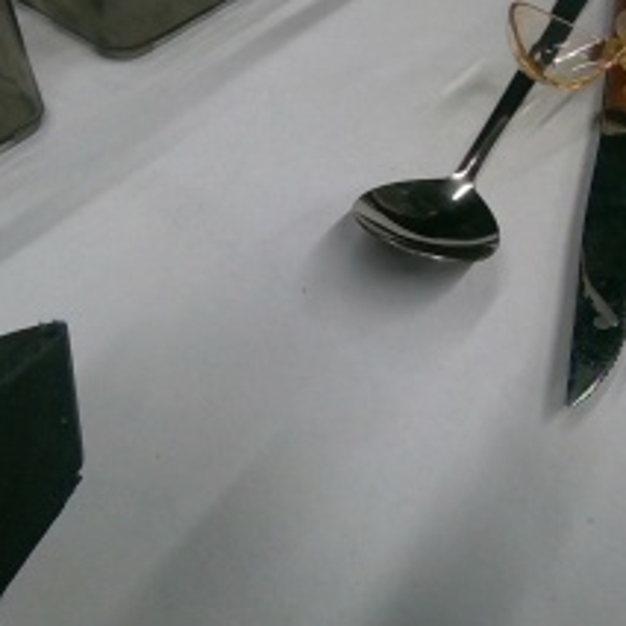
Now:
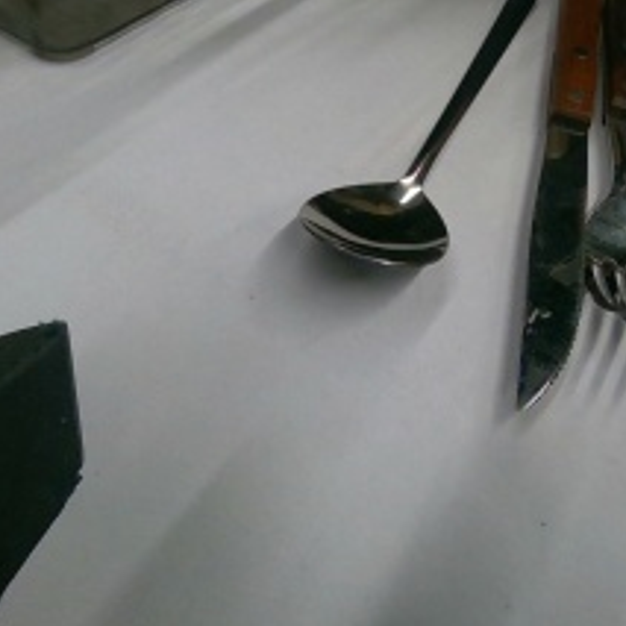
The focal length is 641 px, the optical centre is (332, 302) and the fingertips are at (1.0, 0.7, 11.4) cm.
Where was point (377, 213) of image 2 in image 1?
[429, 208]
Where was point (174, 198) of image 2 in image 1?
[231, 192]
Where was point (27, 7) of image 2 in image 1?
[92, 7]
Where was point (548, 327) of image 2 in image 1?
[597, 325]
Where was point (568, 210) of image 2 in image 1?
[621, 207]
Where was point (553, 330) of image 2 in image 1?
[603, 328]
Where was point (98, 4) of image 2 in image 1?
[158, 3]
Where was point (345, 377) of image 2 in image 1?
[394, 370]
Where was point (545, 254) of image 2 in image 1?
[596, 251]
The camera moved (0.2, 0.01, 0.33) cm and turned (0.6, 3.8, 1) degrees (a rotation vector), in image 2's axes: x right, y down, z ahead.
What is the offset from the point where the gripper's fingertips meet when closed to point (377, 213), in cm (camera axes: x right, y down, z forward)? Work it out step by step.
Same point in image 1: (429, 208)
Lens distortion: small
Without the rotation = (429, 208) rotated by (-0.6, -3.8, -1) degrees = (384, 214)
Shift in x = 384 - 377 = 7 px, too small to triangulate
Depth ≈ 15.9 cm
Right of the camera = (x - centre x) · depth / focal length = (377 - 332) · 15.9 / 641 = 1.1 cm
Down from the camera = (y - centre y) · depth / focal length = (213 - 302) · 15.9 / 641 = -2.2 cm
From the fingertips = (right, down, depth) - fingertips = (1.1, -2.2, 15.9) - (1.0, 0.7, 11.4) = (0.1, -2.9, 4.5) cm
Between the fingers? no
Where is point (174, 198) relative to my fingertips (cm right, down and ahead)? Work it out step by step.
Same point in image 1: (231, 192)
Lens distortion: small
Without the rotation = (231, 192) rotated by (-0.6, -3.8, -1) degrees = (185, 200)
Shift in x = 185 - 174 = 11 px
Pixels from centre = 185 - 332 = -147 px
Depth = (focal length · move right - pixels from centre · move ahead) / shift = (641 · 0.2 - (-147) · 0.33) / 11 = (128.2 - (-48.51)) / 11 = 176.71 / 11 = 16.1 cm
Right of the camera = (x - centre x) · depth / focal length = (174 - 332) · 16.1 / 641 = -4.0 cm
Down from the camera = (y - centre y) · depth / focal length = (198 - 302) · 16.1 / 641 = -2.6 cm
From the fingertips = (right, down, depth) - fingertips = (-4.0, -2.6, 16.1) - (1.0, 0.7, 11.4) = (-5.0, -3.3, 4.7) cm
Between the fingers? no
